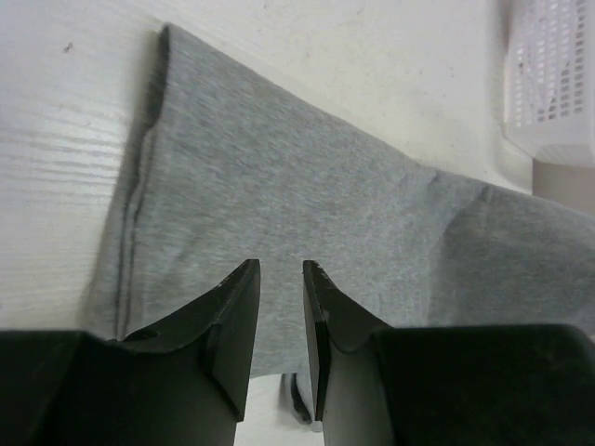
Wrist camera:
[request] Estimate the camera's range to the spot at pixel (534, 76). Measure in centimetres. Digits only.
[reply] 49.6
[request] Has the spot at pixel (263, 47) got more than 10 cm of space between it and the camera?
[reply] Yes.
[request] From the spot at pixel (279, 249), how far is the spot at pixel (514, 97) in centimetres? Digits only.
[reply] 48.4
